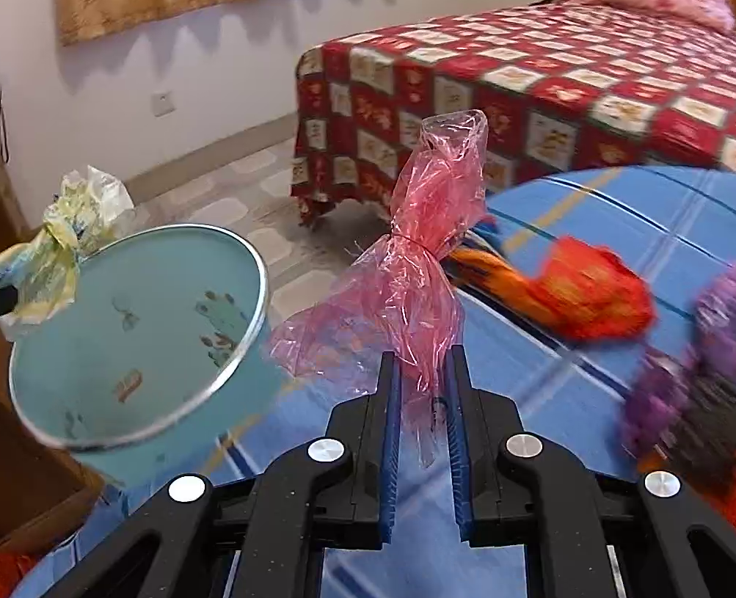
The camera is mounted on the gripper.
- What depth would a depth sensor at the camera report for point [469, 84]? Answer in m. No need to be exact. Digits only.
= 0.66
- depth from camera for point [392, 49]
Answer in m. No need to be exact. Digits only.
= 0.80
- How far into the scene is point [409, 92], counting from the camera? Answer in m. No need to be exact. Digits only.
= 0.78
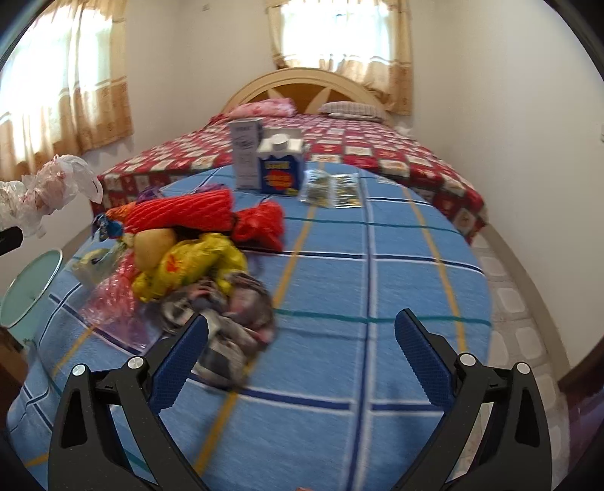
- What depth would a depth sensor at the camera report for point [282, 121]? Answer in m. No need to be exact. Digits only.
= 1.62
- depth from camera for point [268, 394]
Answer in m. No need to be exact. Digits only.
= 0.12
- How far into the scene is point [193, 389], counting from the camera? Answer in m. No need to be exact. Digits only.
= 0.12
